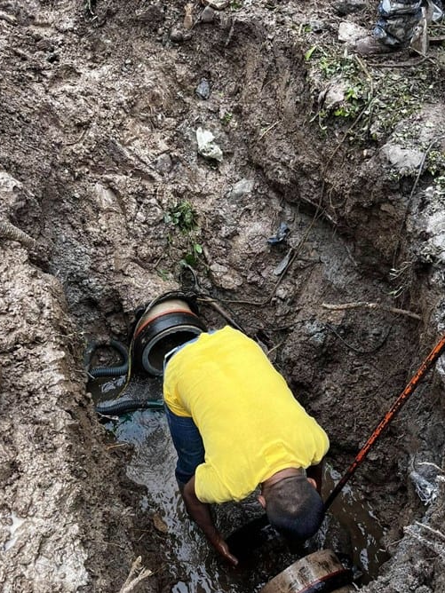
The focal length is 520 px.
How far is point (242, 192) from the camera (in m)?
4.547
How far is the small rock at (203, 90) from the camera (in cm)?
462.5
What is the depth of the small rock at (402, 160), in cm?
341.6
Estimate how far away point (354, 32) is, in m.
4.027
